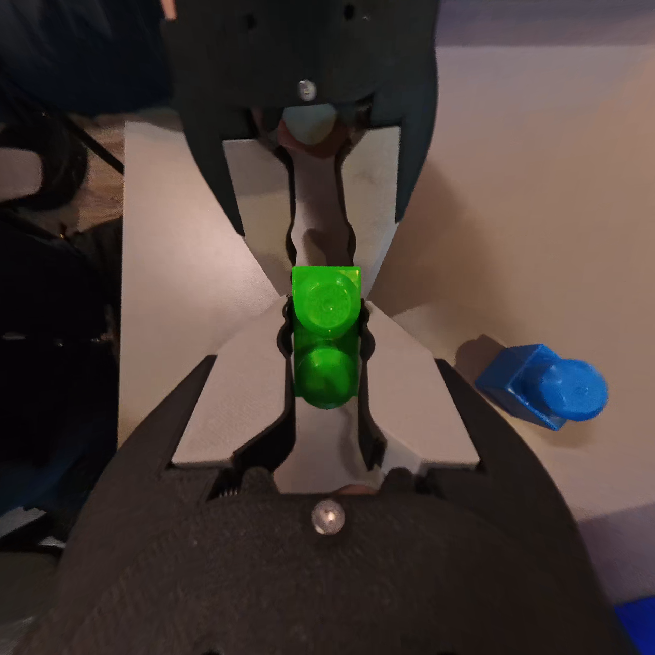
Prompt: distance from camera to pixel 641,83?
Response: ~187 millimetres

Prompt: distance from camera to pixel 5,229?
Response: ~292 millimetres

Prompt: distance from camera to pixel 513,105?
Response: ~196 millimetres

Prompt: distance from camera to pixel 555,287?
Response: ~179 millimetres

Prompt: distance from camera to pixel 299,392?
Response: ~116 millimetres

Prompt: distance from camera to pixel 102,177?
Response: ~1115 millimetres

